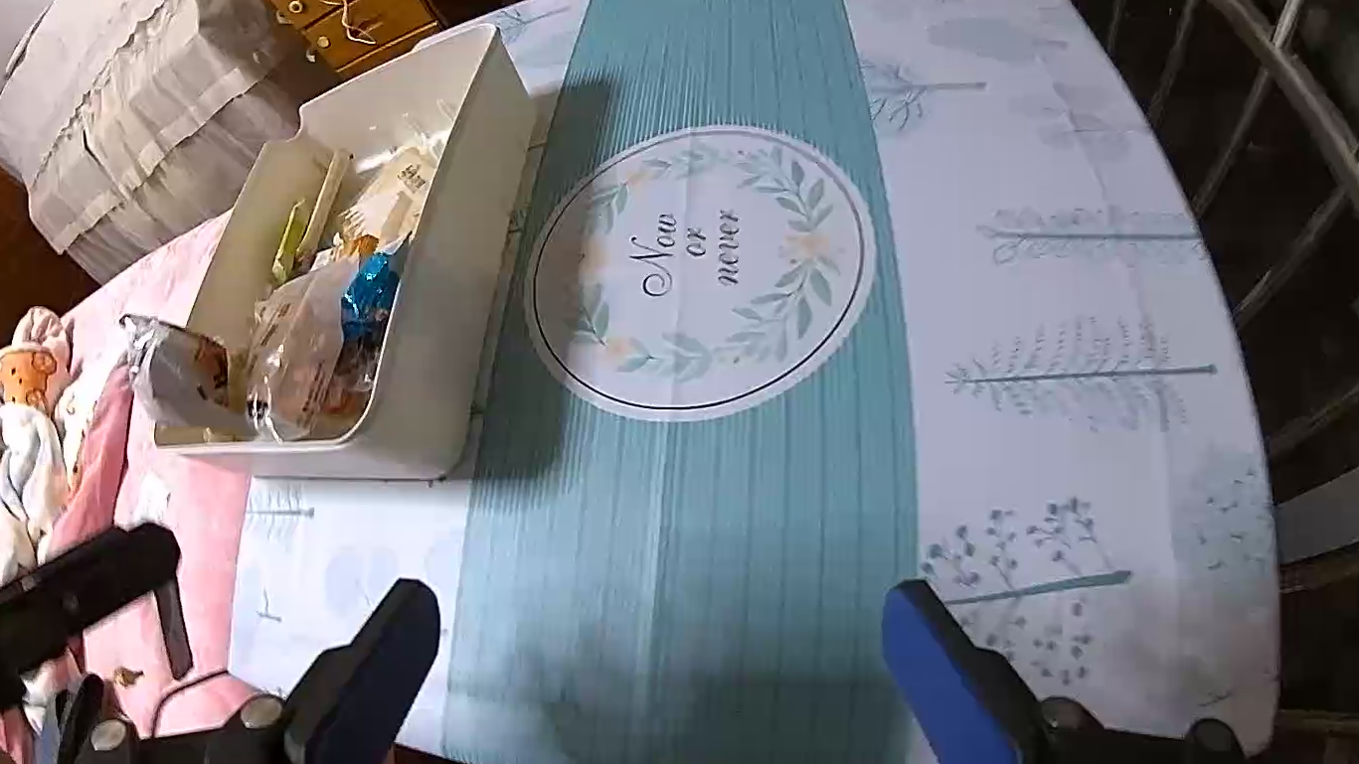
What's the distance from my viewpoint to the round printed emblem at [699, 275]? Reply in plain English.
It's 33.3 centimeters away.
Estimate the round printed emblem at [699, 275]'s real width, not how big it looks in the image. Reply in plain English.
Something like 20.7 centimeters.
